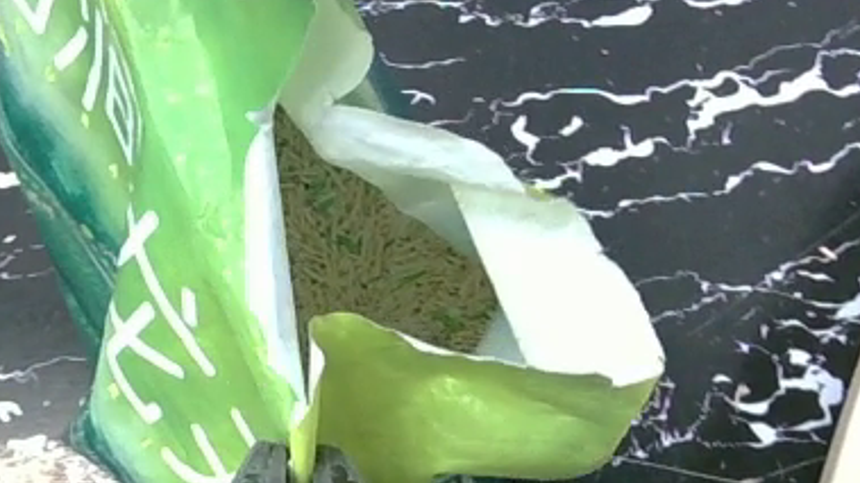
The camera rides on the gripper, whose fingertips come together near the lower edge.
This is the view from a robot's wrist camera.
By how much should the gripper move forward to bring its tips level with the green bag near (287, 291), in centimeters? 1.1
